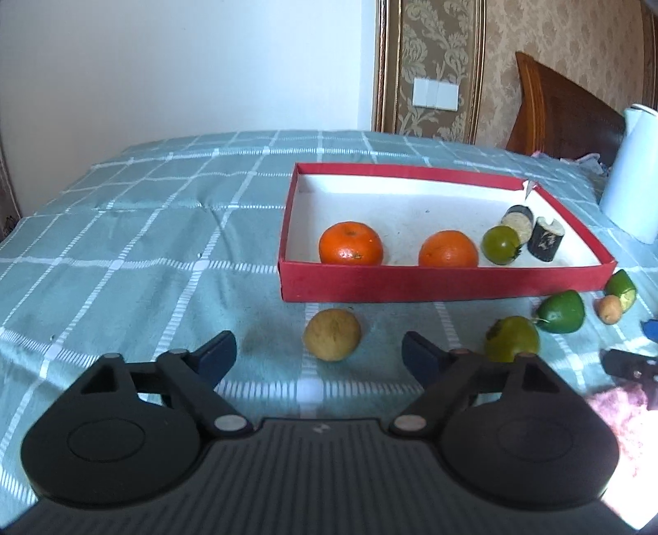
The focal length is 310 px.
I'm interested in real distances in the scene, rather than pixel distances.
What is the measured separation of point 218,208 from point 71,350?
0.688ft

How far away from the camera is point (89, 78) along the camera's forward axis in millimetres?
578

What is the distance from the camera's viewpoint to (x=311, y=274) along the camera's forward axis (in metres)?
0.184

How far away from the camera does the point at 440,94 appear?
2.611 feet

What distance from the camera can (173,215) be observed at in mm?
298

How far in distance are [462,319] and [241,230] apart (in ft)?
0.662

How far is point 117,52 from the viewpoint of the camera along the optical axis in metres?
0.568

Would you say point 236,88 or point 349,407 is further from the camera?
point 236,88

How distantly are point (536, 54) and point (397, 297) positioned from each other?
136.7 cm

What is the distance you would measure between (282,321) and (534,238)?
0.246 meters

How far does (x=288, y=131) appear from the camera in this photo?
611 millimetres

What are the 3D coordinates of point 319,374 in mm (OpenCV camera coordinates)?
(-1, 60, 154)

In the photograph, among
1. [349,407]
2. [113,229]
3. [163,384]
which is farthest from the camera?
[113,229]

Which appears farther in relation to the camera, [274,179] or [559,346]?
[274,179]

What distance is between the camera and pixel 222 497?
38mm

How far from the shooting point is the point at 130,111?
0.684 metres

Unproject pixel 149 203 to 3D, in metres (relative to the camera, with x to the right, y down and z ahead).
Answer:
(-0.206, -0.069, 0.326)

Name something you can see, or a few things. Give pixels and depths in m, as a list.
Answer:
- yellowish round fruit (332, 334): 0.153 m
- red tray (444, 284): 0.191 m
